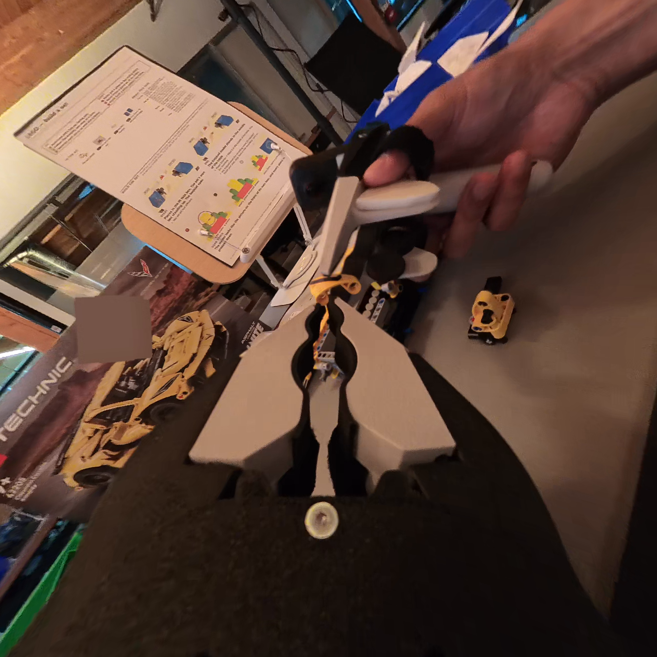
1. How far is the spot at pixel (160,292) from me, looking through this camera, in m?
0.464 metres
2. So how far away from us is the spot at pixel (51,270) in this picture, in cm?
372.9 centimetres
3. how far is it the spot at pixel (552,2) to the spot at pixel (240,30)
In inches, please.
204.4 inches
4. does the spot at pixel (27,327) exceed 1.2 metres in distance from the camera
yes
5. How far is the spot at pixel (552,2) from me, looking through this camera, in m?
0.476 metres
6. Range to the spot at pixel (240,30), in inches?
151.6 inches
